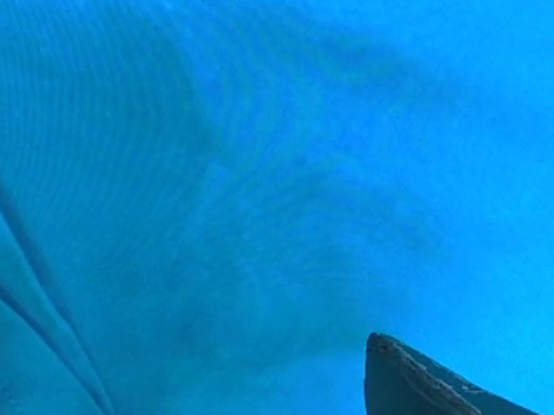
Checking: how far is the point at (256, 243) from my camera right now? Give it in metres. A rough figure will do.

0.17 metres

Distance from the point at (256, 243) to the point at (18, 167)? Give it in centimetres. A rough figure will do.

6 centimetres

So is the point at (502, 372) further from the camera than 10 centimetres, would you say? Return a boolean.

true

